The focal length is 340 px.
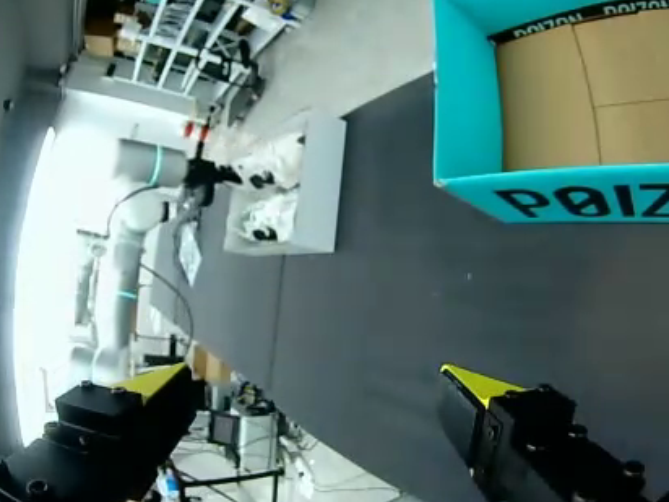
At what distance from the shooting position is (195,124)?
4.676m

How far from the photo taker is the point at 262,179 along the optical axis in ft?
2.631

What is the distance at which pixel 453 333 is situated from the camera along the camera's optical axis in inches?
17.47

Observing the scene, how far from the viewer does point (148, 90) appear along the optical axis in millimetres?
4256

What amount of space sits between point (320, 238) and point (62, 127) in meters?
5.166

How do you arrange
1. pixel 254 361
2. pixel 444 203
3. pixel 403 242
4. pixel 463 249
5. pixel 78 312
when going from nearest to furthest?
1. pixel 463 249
2. pixel 444 203
3. pixel 403 242
4. pixel 254 361
5. pixel 78 312

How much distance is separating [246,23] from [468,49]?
4.433 m

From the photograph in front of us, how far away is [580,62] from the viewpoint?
0.310 m

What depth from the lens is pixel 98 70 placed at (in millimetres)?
3751

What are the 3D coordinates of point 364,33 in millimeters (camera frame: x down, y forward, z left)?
(-1538, 2085, -229)

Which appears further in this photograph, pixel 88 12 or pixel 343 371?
pixel 88 12

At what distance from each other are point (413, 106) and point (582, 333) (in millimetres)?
457

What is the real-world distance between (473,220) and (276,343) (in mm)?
571

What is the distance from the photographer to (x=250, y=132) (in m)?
3.487

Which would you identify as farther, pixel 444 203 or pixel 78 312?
pixel 78 312

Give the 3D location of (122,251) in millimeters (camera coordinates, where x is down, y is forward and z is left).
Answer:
(0, 702, 498)

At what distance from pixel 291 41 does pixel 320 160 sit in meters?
3.146

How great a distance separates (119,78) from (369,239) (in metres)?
5.312

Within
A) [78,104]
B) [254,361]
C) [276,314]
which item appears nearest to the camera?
[276,314]

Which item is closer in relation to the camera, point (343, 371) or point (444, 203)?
point (444, 203)

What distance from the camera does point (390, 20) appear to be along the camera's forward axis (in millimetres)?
1882

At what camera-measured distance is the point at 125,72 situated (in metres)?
3.991

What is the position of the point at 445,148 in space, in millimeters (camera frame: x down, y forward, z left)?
(-103, 326, -113)
